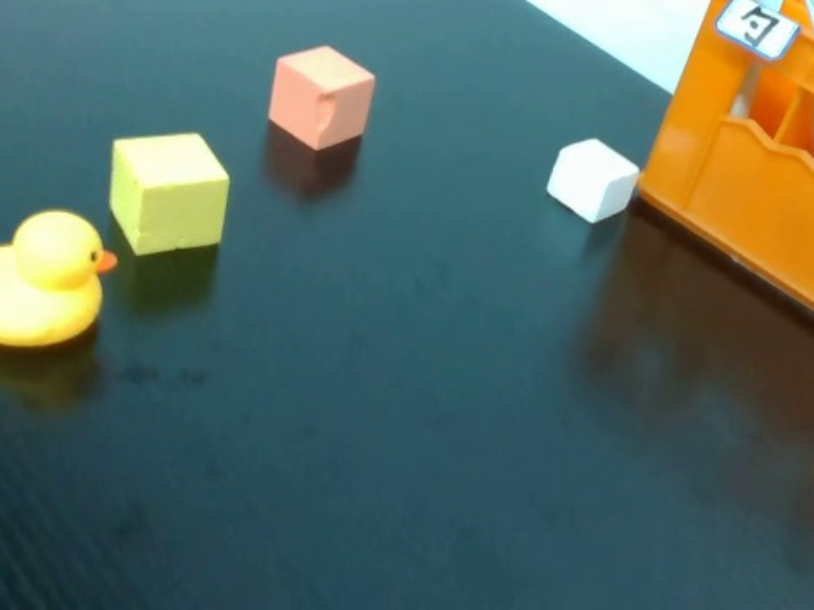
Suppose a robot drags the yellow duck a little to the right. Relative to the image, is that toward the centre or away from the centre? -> Toward the centre
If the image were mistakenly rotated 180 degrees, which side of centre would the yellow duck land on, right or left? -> Right
